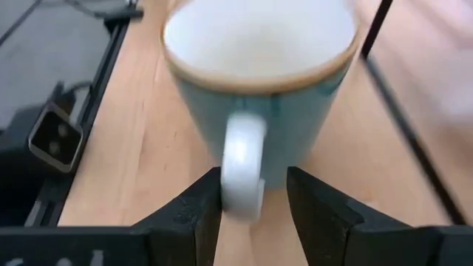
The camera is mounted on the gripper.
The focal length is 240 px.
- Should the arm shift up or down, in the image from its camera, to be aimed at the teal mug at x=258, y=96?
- Up
